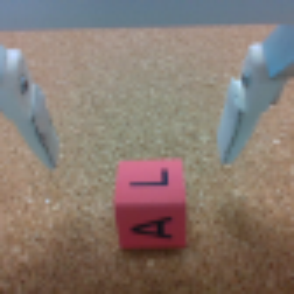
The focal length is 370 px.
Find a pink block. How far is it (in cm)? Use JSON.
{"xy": [148, 201], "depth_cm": 17.7}
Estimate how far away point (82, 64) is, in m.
0.369
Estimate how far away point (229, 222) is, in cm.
20.8
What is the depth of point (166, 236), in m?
0.189
